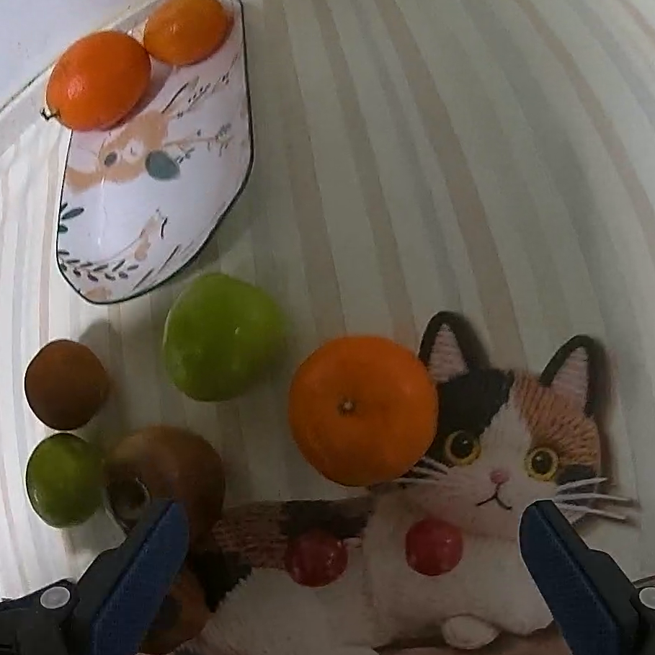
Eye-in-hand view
Is the orange seen at (362, 410) narrow enough for the fingers, given they open to 0.1 metres?

Yes

Okay, so there's the orange seen at (362, 410). Is the oval plate seen at (160, 209) closer to the camera than that, or farther?

farther

On the screen, to get to the orange seen at (362, 410), which vertical direction does the oval plate seen at (160, 209) need to take?

down

For the oval plate seen at (160, 209), the stationary target, which direction must the orange seen at (362, 410) be moved horizontally in the image?

left

